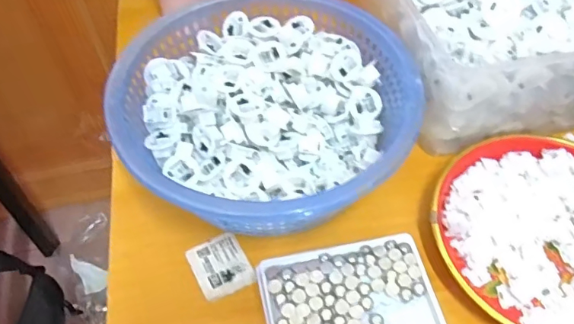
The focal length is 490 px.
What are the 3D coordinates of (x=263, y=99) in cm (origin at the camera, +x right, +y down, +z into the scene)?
(-2.3, -6.1, 48.9)

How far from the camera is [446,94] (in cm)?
44.9

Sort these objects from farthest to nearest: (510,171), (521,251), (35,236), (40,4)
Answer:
(35,236)
(40,4)
(510,171)
(521,251)

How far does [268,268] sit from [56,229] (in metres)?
0.817

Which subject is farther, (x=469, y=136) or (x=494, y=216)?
(x=469, y=136)

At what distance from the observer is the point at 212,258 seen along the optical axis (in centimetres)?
45.3

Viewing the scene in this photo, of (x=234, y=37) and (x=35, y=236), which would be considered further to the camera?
(x=35, y=236)

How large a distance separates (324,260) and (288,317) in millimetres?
57

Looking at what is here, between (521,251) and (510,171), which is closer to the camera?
(521,251)

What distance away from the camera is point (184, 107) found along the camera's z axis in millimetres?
468

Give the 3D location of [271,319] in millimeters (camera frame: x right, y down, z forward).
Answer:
(-12, 119, 367)

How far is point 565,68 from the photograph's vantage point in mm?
440

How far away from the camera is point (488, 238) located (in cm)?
45.3

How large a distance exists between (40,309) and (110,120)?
0.378 metres

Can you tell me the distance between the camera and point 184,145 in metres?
0.468

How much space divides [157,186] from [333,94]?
21.6cm

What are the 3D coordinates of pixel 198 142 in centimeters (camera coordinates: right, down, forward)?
(-8.5, -1.9, 47.6)

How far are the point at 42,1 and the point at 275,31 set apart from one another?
0.405m

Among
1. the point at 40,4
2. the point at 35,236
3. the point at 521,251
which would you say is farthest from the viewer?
the point at 35,236

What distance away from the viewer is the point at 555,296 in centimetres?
42.0

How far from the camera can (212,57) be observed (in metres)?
0.506

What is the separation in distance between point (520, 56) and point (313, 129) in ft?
0.655

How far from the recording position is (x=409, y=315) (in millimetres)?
372
